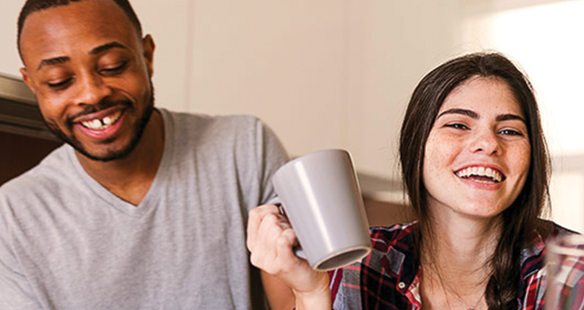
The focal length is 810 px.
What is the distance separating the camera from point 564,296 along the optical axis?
1.41 feet

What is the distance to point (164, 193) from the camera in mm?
1386

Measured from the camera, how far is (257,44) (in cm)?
250

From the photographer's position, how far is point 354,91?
3.01 metres

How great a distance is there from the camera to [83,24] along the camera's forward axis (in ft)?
4.22

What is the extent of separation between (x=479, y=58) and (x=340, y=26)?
177 cm

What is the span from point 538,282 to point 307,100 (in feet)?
5.65

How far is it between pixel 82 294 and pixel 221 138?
0.37m

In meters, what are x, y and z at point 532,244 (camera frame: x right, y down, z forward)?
(0.34, 0.13, 1.14)

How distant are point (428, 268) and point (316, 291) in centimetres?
27

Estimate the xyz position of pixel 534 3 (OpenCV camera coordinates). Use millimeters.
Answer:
(841, -527, 2810)

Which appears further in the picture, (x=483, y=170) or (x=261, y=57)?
(x=261, y=57)

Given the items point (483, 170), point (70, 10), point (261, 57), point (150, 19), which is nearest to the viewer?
point (483, 170)

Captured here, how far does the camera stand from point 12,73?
1.74 metres

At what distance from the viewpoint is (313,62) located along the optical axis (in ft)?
9.02

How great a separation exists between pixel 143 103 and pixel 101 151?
0.11 m

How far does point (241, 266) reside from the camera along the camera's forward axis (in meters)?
1.38

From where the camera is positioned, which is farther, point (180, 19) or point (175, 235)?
point (180, 19)

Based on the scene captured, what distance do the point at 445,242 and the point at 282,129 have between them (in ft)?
4.84

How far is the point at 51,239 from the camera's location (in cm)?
134

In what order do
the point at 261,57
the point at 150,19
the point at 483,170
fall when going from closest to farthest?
the point at 483,170
the point at 150,19
the point at 261,57

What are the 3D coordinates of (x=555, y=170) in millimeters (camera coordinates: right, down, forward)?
(858, 49, 2641)

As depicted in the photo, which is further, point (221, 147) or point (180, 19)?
point (180, 19)
